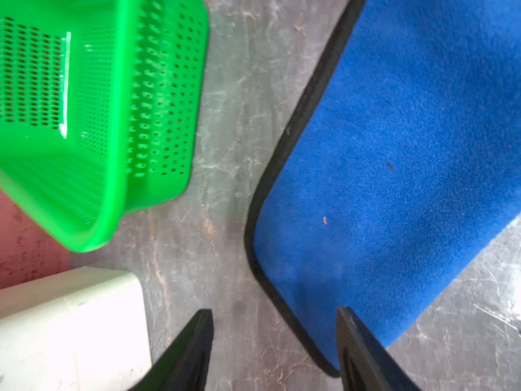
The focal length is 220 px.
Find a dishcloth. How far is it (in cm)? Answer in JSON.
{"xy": [421, 152], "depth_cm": 13.8}
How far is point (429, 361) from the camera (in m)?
0.144
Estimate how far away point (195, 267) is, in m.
0.248
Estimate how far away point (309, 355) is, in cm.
18.5
